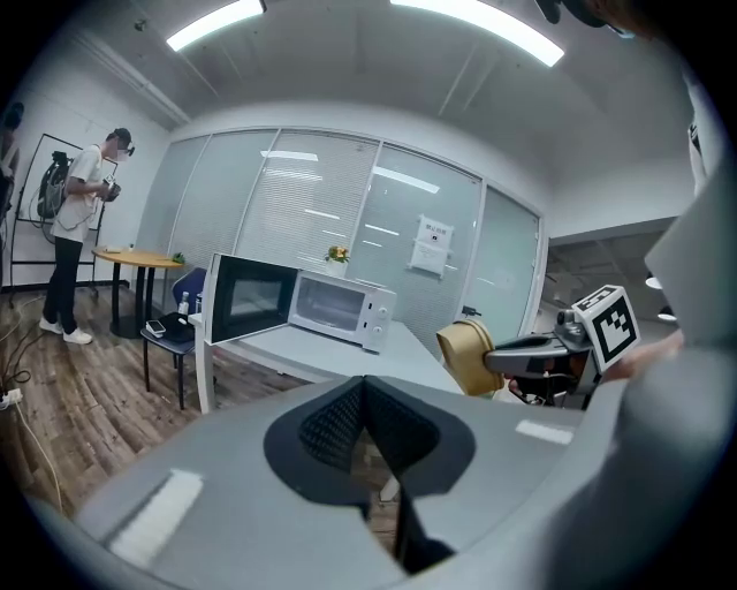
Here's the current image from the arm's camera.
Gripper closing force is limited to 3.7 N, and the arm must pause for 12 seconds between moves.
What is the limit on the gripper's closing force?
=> The gripper's closing force is limited to 3.7 N.
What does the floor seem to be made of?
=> The floor seems to be made of wood or wood-look planks.
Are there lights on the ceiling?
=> Yes, there are long bright lights on the ceiling.
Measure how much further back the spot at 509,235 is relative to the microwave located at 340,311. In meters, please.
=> 0.77
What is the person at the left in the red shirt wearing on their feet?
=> The shirt is white; the shoes are white too.
